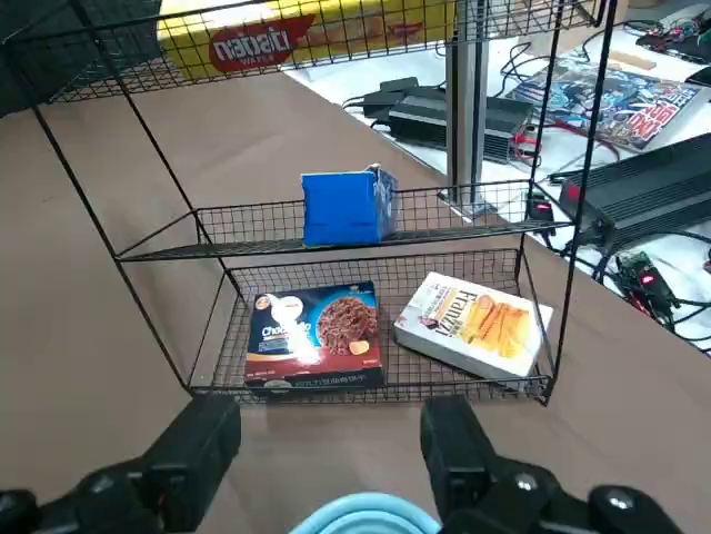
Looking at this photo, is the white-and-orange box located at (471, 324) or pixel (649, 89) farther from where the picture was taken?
pixel (649, 89)

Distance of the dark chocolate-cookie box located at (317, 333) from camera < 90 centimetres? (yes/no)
yes

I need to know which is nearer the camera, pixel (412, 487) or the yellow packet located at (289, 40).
the yellow packet located at (289, 40)

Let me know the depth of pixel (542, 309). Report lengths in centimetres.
48.6 centimetres

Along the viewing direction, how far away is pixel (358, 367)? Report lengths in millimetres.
470 millimetres

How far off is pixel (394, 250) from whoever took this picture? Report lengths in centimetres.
65.7 centimetres

